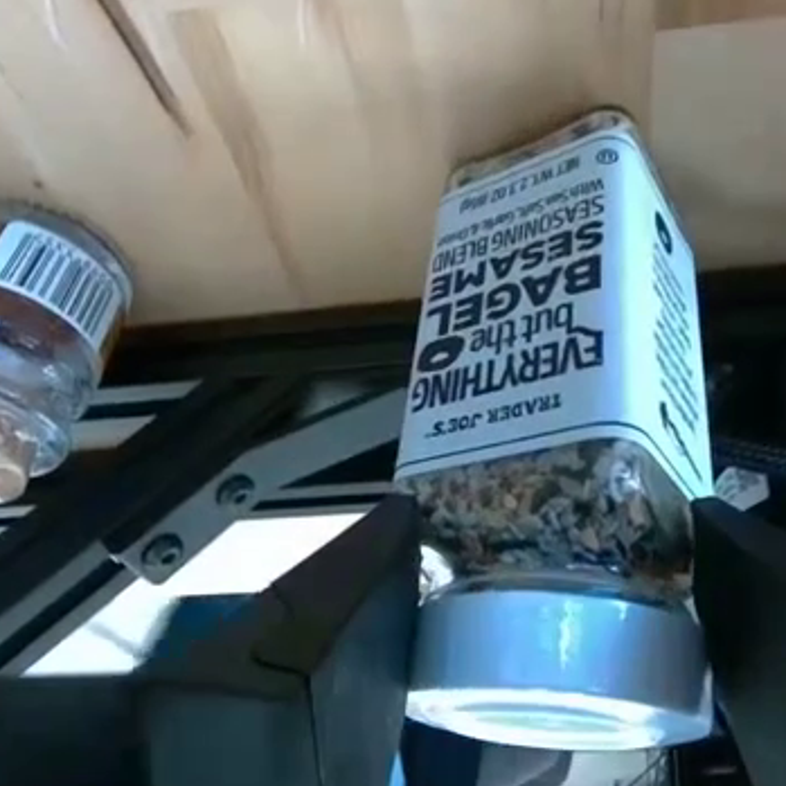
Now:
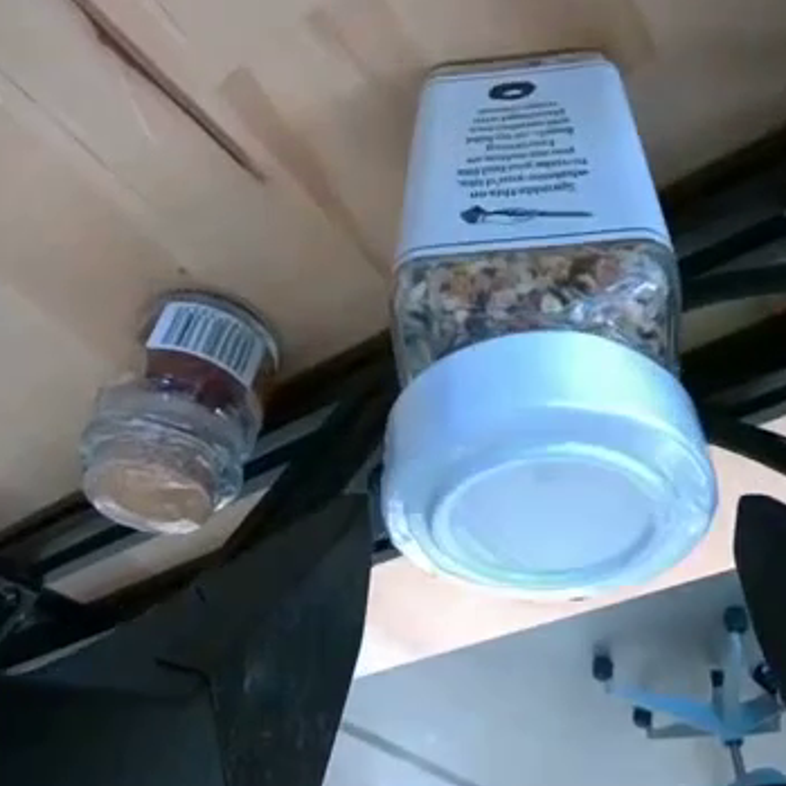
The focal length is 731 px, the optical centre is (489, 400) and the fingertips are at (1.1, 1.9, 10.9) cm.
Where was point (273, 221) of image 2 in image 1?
[182, 178]
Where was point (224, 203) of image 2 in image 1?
[127, 139]
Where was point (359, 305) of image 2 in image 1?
[249, 287]
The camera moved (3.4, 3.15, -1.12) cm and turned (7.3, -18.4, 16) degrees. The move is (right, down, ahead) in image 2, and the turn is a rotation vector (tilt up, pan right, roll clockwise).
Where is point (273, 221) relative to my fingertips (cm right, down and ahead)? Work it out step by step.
Match in image 1: (182, 178)
Lens distortion: small
Without the rotation = (182, 178) rotated by (-7.3, 18.4, -16) degrees = (404, 342)
Disparity in x = 404 - 273 = 131 px
Pixels from centre = 404 - 489 = -85 px
Depth = (focal length * move right - pixels from centre * move ahead) / disparity = (731 * 3.4 - (-85) * (-1.12)) / 131 = (2485.4 - 95.2) / 131 = 2390.2 / 131 = 18.2 cm
Right of the camera = (x - centre x) * depth / focal length = (273 - 489) * 18.2 / 731 = -5.4 cm
Down from the camera = (y - centre y) * depth / focal length = (221 - 400) * 18.2 / 731 = -4.5 cm
From the fingertips = (right, down, depth) - fingertips = (-5.4, -4.5, 18.2) - (1.1, 1.9, 10.9) = (-6.5, -6.4, 7.3) cm
Between the fingers? no
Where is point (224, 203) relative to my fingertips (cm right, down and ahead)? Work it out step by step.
Match in image 1: (127, 139)
Lens distortion: small
Without the rotation = (127, 139) rotated by (-7.3, 18.4, -16) degrees = (354, 325)
Disparity in x = 354 - 224 = 130 px
Pixels from centre = 354 - 489 = -135 px
Depth = (focal length * move right - pixels from centre * move ahead) / disparity = (731 * 3.4 - (-135) * (-1.12)) / 130 = (2485.4 - 151.2) / 130 = 2334.2 / 130 = 18.0 cm
Right of the camera = (x - centre x) * depth / focal length = (224 - 489) * 18.0 / 731 = -6.5 cm
Down from the camera = (y - centre y) * depth / focal length = (203 - 400) * 18.0 / 731 = -4.9 cm
From the fingertips = (right, down, depth) - fingertips = (-6.5, -4.9, 18.0) - (1.1, 1.9, 10.9) = (-7.6, -6.8, 7.1) cm
Between the fingers? no
